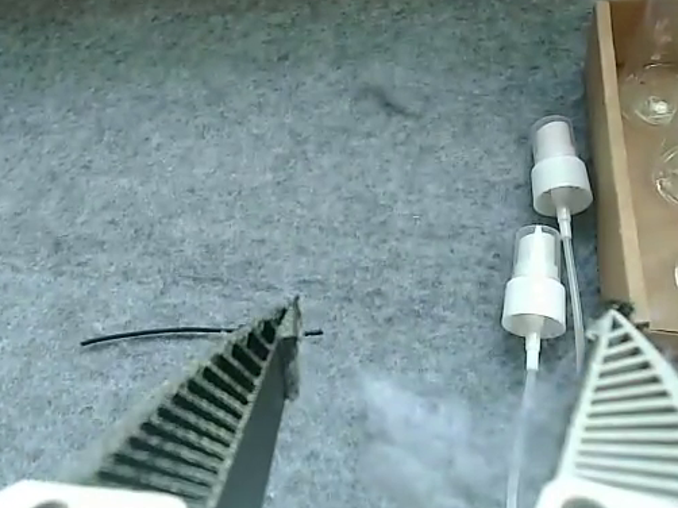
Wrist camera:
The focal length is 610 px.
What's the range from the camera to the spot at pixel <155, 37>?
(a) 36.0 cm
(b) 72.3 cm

a

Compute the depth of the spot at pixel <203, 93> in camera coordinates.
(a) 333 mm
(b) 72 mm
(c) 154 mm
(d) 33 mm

a

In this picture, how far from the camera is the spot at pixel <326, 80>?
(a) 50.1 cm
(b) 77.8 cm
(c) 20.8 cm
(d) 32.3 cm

d

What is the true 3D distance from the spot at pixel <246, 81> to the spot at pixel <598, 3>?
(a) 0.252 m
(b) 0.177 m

b

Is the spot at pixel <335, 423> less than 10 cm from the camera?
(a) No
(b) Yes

a

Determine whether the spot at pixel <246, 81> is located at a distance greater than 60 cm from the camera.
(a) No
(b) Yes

a

